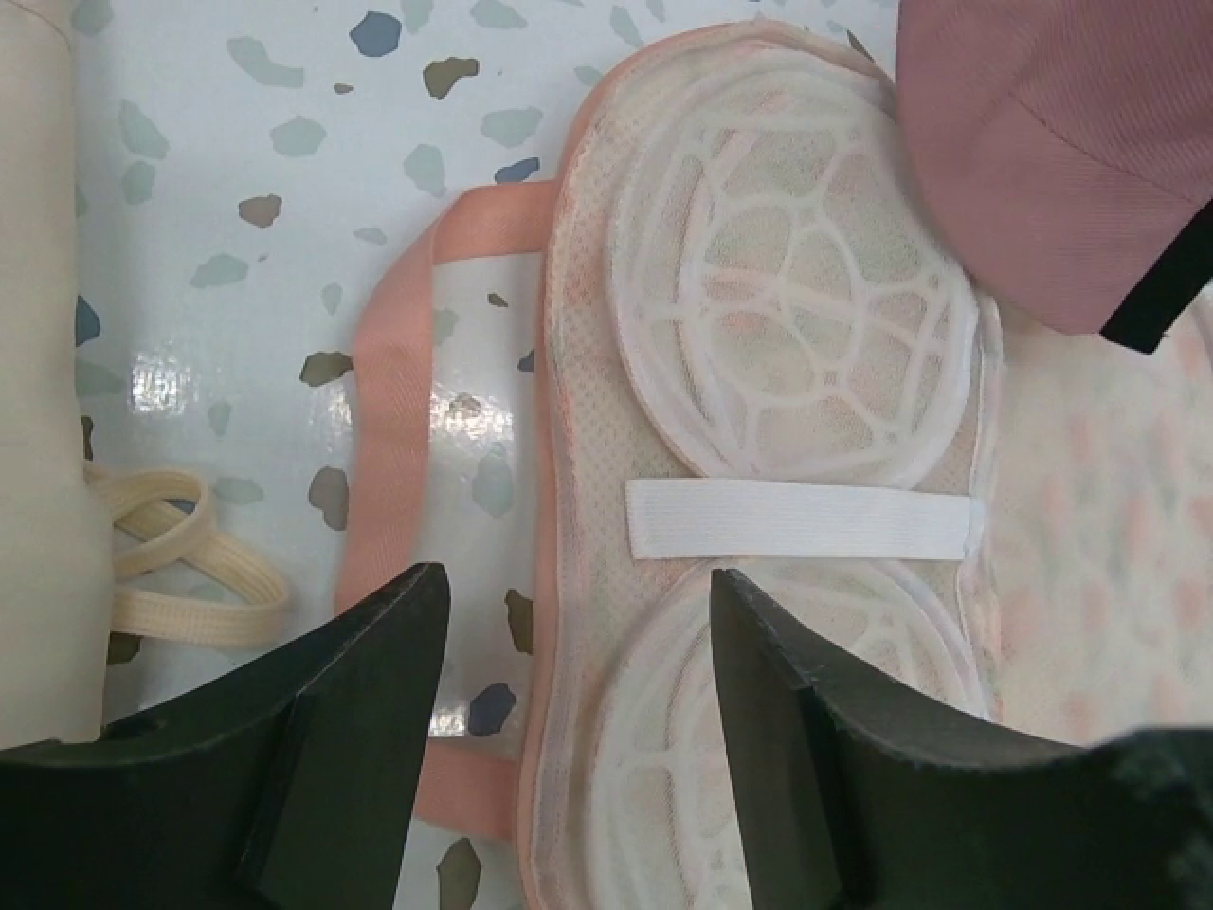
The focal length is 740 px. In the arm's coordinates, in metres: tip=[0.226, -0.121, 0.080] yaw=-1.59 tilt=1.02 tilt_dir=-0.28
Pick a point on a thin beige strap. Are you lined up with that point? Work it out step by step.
Thin beige strap: pixel (175, 535)
Spot straight below the gripper: (489, 574)
Offset right in the picture: about -0.077 m
Offset up in the picture: about 0.010 m
Picture right, in the arm's axes = (cos(yaw), sin(yaw)) = (cos(-1.59), sin(-1.59)) = (-0.019, -1.000)
Picture up, in the arm's axes = (-sin(yaw), cos(yaw)) = (1.000, -0.019)
Move = offset right * picture right + offset up * picture up = -0.077 * (-0.019, -1.000) + 0.010 * (1.000, -0.019) = (0.011, 0.077) m
New position = tip + move = (0.226, -0.121) + (0.011, 0.077) = (0.237, -0.044) m
Distance to move = sqrt(0.011^2 + 0.077^2) = 0.078 m
Lined up (within 0.02 m)? 0.078 >= 0.02, so no
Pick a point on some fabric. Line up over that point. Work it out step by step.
Fabric: pixel (1058, 133)
Spot straight below the gripper: (489, 574)
Offset right in the picture: about 0.160 m
Offset up in the picture: about 0.138 m
Picture right, in the arm's axes = (cos(yaw), sin(yaw)) = (cos(-1.59), sin(-1.59)) = (-0.019, -1.000)
Picture up, in the arm's axes = (-sin(yaw), cos(yaw)) = (1.000, -0.019)
Move = offset right * picture right + offset up * picture up = 0.160 * (-0.019, -1.000) + 0.138 * (1.000, -0.019) = (0.135, -0.163) m
New position = tip + move = (0.226, -0.121) + (0.135, -0.163) = (0.361, -0.284) m
Distance to move = sqrt(0.135^2 + (-0.163)^2) = 0.212 m
Lined up before moving (within 0.02 m)? 0.212 >= 0.02, so no
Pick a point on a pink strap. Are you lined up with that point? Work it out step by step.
Pink strap: pixel (465, 791)
Spot straight below the gripper: (489, 574)
Offset right in the picture: about -0.007 m
Offset up in the picture: about -0.057 m
Picture right, in the arm's axes = (cos(yaw), sin(yaw)) = (cos(-1.59), sin(-1.59)) = (-0.019, -1.000)
Picture up, in the arm's axes = (-sin(yaw), cos(yaw)) = (1.000, -0.019)
Move = offset right * picture right + offset up * picture up = -0.007 * (-0.019, -1.000) + (-0.057) * (1.000, -0.019) = (-0.057, 0.008) m
New position = tip + move = (0.226, -0.121) + (-0.057, 0.008) = (0.169, -0.113) m
Distance to move = sqrt((-0.057)^2 + 0.008^2) = 0.058 m
Lined up (within 0.02 m)? 0.058 >= 0.02, so no
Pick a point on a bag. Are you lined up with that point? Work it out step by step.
Bag: pixel (785, 397)
Spot straight below the gripper: (489, 574)
Offset right in the picture: about 0.100 m
Offset up in the picture: about 0.060 m
Picture right, in the arm's axes = (cos(yaw), sin(yaw)) = (cos(-1.59), sin(-1.59)) = (-0.019, -1.000)
Picture up, in the arm's axes = (-sin(yaw), cos(yaw)) = (1.000, -0.019)
Move = offset right * picture right + offset up * picture up = 0.100 * (-0.019, -1.000) + 0.060 * (1.000, -0.019) = (0.058, -0.101) m
New position = tip + move = (0.226, -0.121) + (0.058, -0.101) = (0.284, -0.222) m
Distance to move = sqrt(0.058^2 + (-0.101)^2) = 0.116 m
Lined up (within 0.02 m)? 0.116 >= 0.02, so no
